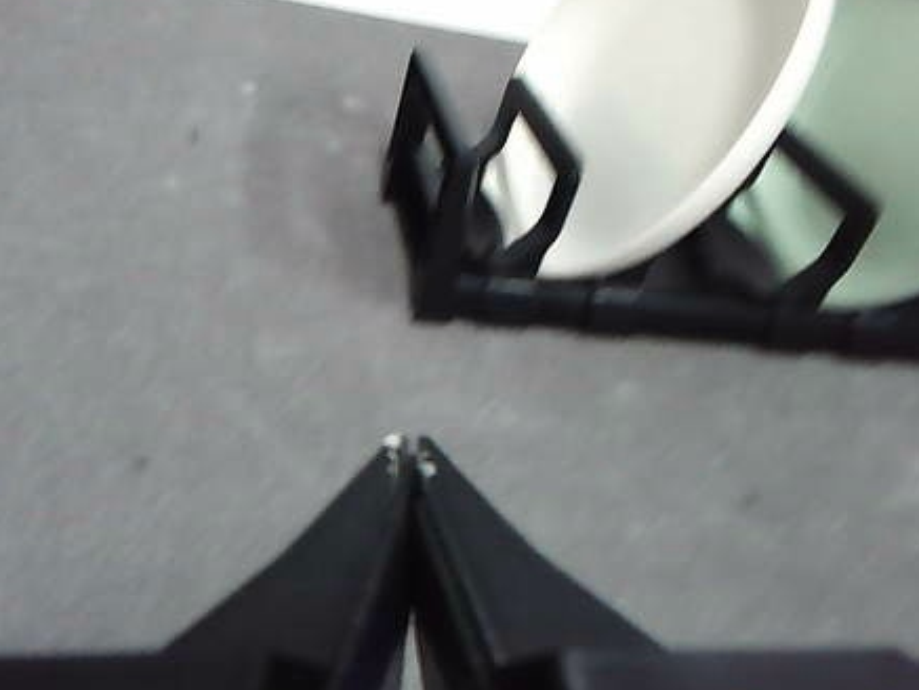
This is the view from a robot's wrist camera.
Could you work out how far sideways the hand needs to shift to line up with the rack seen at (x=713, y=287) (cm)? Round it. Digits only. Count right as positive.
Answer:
15
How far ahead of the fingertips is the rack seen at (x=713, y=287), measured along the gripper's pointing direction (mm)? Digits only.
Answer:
319
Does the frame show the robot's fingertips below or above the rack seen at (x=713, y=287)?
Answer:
below
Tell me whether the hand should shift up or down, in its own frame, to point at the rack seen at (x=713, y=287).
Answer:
down
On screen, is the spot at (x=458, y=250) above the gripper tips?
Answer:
yes
